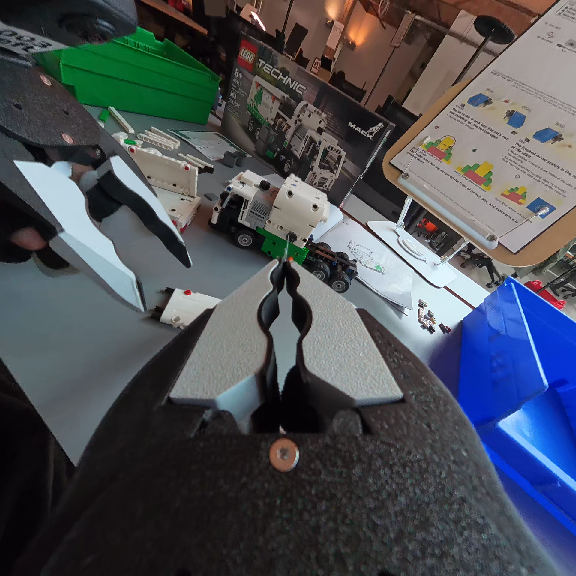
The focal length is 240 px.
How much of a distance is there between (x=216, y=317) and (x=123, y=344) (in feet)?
0.46

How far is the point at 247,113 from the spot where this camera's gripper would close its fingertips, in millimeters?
553

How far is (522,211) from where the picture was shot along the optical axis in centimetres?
41.1

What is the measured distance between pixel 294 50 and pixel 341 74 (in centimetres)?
94.1

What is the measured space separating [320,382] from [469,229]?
49.0cm

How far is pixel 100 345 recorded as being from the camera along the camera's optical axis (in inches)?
7.01

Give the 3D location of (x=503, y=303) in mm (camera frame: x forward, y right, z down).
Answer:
(357, 318, 22)

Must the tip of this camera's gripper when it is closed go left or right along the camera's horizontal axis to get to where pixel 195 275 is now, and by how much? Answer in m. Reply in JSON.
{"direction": "left", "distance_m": 0.099}

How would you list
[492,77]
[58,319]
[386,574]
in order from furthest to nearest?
[492,77] → [58,319] → [386,574]

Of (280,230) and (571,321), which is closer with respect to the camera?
(280,230)

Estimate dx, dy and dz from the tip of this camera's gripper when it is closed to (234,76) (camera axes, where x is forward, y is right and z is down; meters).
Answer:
(0.371, -0.114, -0.442)

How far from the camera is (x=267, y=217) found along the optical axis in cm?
29.2

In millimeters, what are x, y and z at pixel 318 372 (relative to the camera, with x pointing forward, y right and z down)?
(71, 9, 25)

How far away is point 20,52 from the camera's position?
14.0 centimetres

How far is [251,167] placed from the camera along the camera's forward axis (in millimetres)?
533

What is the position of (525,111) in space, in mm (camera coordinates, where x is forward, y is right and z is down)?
(427, 419, -313)

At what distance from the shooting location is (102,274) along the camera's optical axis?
0.15 metres

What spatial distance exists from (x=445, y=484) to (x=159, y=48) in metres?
0.89

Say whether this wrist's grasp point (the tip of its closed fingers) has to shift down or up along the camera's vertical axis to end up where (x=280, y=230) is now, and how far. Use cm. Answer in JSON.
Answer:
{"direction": "up", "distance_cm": 5.6}

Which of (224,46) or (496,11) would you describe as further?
(496,11)

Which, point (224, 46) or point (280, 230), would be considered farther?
point (224, 46)

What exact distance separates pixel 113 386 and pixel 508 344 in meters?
0.39

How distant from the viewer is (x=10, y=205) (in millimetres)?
135

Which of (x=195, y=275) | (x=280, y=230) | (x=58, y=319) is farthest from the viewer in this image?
(x=280, y=230)

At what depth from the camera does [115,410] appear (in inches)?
2.42

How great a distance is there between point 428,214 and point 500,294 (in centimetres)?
146.1

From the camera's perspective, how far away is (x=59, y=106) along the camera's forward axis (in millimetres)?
157
